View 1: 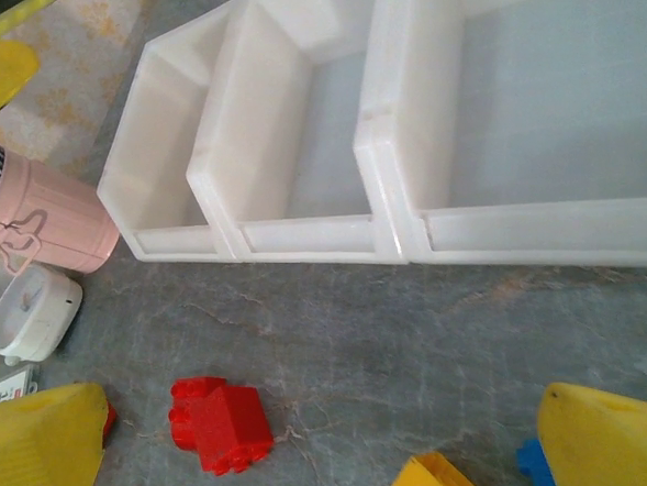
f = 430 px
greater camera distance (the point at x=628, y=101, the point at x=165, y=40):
The point at x=165, y=40.
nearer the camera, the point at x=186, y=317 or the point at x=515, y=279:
The point at x=515, y=279.
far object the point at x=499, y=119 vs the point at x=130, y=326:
The point at x=130, y=326.
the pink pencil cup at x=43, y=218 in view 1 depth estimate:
38.7 centimeters.
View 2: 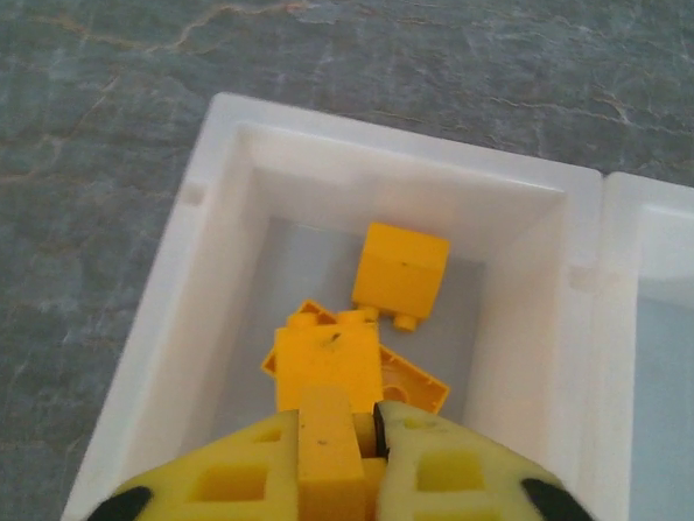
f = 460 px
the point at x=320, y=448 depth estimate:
6.8 centimeters.
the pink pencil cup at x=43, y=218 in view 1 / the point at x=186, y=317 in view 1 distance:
17.1 centimeters.
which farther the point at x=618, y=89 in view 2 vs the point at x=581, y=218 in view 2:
The point at x=618, y=89 in view 2.
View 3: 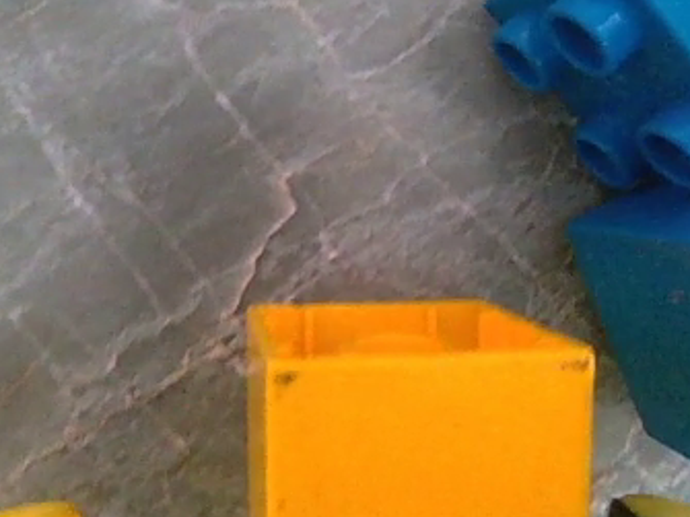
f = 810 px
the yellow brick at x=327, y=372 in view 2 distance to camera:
13.8 centimeters.
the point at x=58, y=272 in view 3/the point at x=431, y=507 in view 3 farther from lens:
The point at x=58, y=272 in view 3.
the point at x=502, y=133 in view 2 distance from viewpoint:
22.9 centimeters.
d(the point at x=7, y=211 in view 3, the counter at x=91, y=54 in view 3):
2.2 centimeters.
